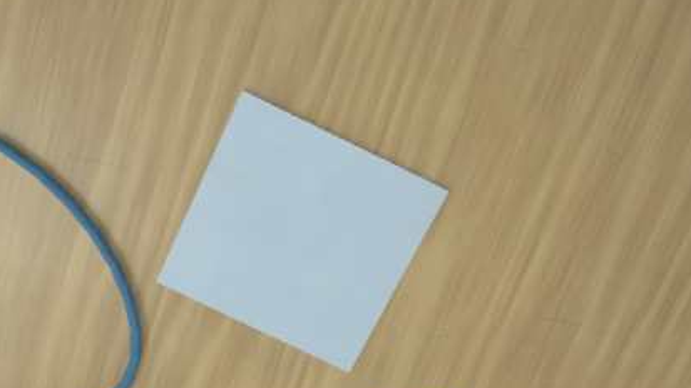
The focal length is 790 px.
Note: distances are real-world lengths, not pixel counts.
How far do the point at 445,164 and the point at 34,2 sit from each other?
197 millimetres

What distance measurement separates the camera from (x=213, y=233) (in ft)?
1.221

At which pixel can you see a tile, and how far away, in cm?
(300, 231), 36.9 cm

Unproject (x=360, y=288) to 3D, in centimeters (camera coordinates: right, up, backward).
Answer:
(0.7, -4.4, -37.5)

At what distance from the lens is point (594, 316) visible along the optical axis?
1.228 ft

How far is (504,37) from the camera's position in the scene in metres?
0.340

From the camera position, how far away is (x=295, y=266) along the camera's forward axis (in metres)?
0.374

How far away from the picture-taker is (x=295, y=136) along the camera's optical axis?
356 millimetres

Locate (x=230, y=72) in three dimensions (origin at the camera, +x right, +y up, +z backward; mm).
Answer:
(-51, 54, -352)

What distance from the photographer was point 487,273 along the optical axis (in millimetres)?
371

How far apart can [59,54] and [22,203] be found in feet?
0.245

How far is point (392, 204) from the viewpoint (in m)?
0.363

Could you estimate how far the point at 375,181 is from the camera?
36.0 cm
